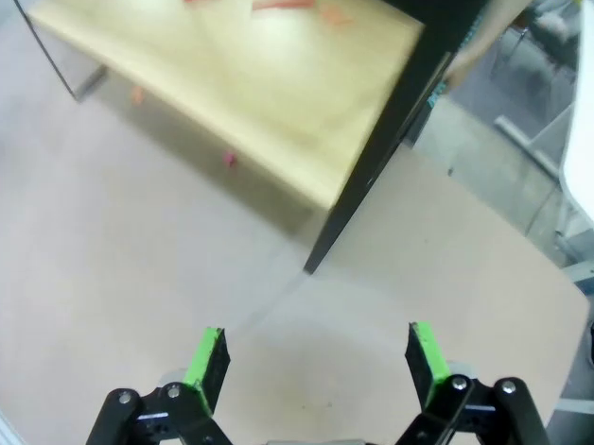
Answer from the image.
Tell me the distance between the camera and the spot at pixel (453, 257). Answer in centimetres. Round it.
37
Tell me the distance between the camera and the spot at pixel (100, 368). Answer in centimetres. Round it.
30
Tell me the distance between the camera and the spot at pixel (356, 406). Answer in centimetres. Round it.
31
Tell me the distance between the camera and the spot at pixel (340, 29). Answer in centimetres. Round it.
24
